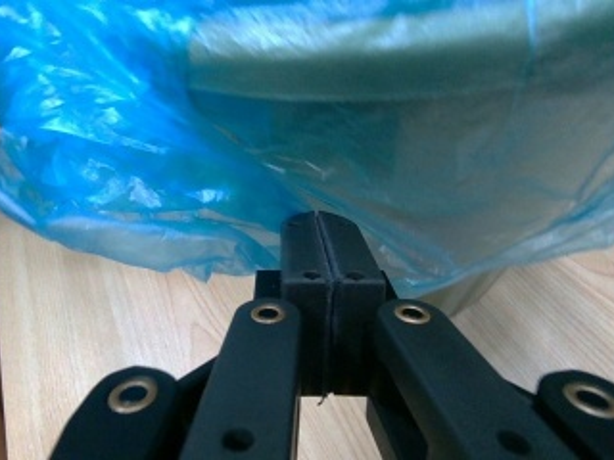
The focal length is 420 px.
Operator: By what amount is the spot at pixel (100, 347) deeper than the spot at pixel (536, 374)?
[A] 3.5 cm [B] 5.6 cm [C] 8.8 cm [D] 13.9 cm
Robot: A
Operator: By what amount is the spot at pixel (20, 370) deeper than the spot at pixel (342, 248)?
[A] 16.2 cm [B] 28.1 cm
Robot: A
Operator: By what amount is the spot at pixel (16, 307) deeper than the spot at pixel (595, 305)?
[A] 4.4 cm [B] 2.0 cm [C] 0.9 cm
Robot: A
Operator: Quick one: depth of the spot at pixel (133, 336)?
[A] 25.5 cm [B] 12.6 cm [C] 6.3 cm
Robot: A
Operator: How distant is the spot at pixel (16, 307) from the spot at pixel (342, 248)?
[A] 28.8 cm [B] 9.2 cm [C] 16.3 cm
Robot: A
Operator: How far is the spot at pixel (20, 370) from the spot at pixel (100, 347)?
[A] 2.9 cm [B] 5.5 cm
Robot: B
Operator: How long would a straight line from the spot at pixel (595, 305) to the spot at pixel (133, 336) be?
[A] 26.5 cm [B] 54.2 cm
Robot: A
